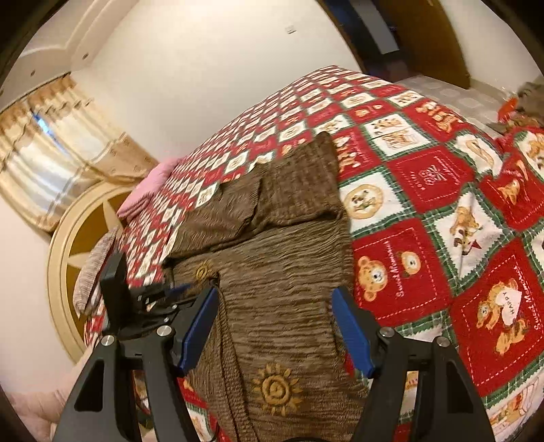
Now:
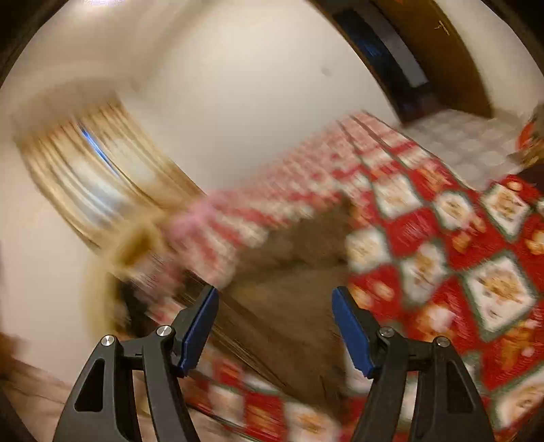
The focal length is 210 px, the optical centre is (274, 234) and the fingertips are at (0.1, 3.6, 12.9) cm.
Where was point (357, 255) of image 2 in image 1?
[359, 210]
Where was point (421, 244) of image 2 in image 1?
[452, 192]
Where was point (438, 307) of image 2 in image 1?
[498, 283]
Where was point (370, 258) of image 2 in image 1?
[378, 213]
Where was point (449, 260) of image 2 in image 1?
[498, 215]
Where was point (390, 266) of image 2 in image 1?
[412, 224]
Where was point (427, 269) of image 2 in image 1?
[470, 227]
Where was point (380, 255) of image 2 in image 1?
[393, 208]
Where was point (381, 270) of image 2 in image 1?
[398, 230]
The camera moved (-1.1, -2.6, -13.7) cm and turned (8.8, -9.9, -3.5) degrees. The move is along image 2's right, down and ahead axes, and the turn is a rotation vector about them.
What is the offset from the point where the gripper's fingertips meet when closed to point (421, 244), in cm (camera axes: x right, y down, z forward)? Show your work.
In image 1: (452, 192)
Lens distortion: too large to triangulate
Estimated depth ~ 26.6 cm
Right of the camera ~ 22.6 cm
Down from the camera ~ 1.6 cm
From the fingertips = (right, down, depth) - fingertips = (22.6, 1.6, 26.6) - (0.1, 3.6, 12.9) = (22.5, -2.0, 13.7) cm
If I closed now, would that point be between the fingertips? no
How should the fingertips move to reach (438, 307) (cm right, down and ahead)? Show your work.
In image 1: (498, 283)
Lens distortion: too large to triangulate
Estimated depth ~ 18.2 cm
Right of the camera ~ 19.6 cm
Down from the camera ~ 8.8 cm
From the fingertips = (right, down, depth) - fingertips = (19.6, 8.8, 18.2) - (0.1, 3.6, 12.9) = (19.5, 5.2, 5.3) cm
If I closed now, would that point be between the fingertips? no
